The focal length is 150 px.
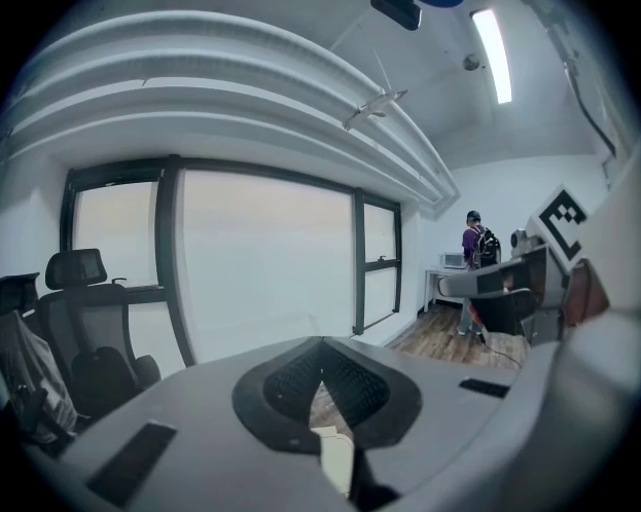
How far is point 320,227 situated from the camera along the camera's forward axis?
4.875 feet

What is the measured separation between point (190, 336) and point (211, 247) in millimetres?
682

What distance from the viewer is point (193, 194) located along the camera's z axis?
0.875 metres

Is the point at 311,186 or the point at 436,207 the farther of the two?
the point at 436,207

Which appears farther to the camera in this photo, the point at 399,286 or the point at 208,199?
the point at 399,286

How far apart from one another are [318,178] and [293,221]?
494 millimetres

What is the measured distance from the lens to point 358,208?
1.682 m

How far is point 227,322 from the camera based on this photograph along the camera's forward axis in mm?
1019

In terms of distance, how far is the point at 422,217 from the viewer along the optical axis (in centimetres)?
223.1

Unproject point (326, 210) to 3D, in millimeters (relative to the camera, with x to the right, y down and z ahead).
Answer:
(63, -461, 1522)

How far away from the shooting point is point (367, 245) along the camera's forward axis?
1.852 m

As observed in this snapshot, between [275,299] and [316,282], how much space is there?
42.5 centimetres

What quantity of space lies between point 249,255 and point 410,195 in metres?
2.072

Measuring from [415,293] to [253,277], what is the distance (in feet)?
7.173

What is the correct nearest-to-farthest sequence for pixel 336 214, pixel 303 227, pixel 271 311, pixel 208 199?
pixel 208 199 < pixel 271 311 < pixel 303 227 < pixel 336 214

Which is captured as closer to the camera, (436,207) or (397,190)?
(397,190)

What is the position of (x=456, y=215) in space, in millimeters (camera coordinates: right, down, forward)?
(2503, -764, 2284)

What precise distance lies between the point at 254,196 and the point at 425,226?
2.580m

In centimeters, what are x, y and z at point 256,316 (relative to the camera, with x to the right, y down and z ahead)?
(-51.4, 48.5, 114.6)

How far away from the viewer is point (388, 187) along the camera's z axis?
160.9 cm

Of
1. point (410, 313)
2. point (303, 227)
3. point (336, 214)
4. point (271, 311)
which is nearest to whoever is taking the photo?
point (271, 311)

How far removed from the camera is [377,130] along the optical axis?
953 mm

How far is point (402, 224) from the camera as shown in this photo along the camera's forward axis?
86.12 inches
